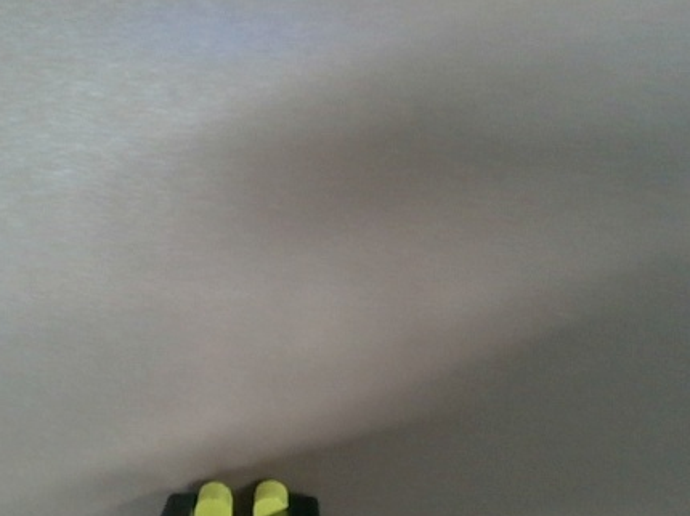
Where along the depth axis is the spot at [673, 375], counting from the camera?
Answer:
0.154 m
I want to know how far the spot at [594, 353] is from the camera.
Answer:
0.152 m
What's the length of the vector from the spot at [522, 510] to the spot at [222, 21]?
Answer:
0.139 m
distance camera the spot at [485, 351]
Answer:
0.152 m
